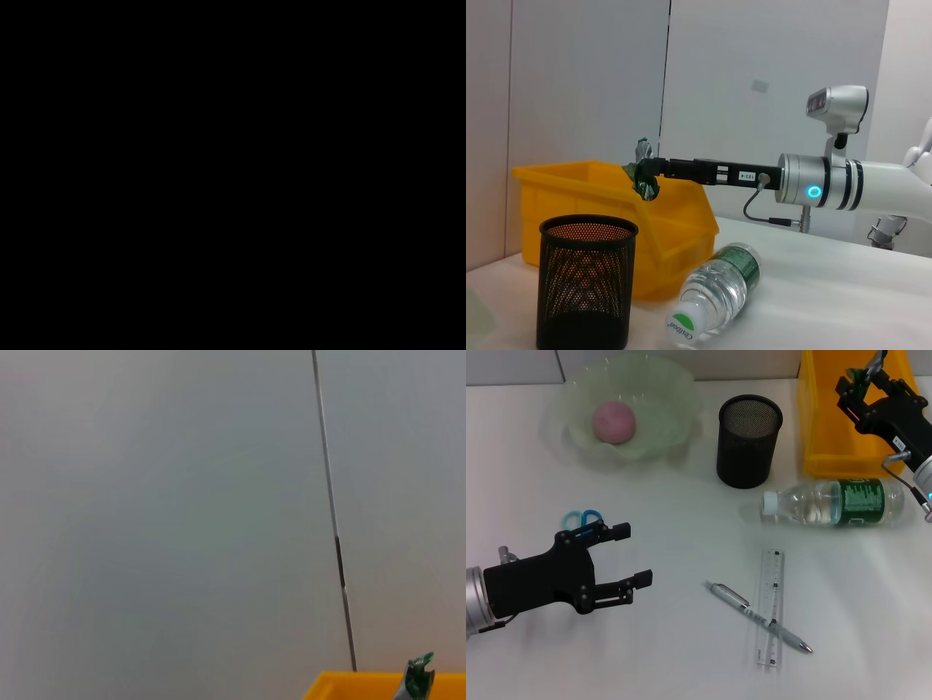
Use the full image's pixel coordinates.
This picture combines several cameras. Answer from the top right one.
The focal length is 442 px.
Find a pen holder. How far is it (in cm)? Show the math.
Location: (586, 285)
Edge pixels: (538, 280), (632, 284)
Size in the image = sqrt((632 - 538)^2 + (284 - 280)^2) = 94 px
Physical size ≈ 7.6 cm
Distance from the camera = focal length * physical size / size in the image = 442 * 7.6 / 94 = 35.7 cm
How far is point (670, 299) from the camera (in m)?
0.495
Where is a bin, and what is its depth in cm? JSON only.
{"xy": [605, 197], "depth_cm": 47.3}
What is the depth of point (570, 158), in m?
0.663
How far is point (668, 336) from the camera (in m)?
0.382
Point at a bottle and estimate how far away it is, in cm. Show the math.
Location: (714, 296)
Edge pixels: (691, 272), (736, 317)
Size in the image = sqrt((736 - 691)^2 + (317 - 272)^2) = 64 px
Physical size ≈ 6.0 cm
Distance from the camera = focal length * physical size / size in the image = 442 * 6.0 / 64 = 41.4 cm
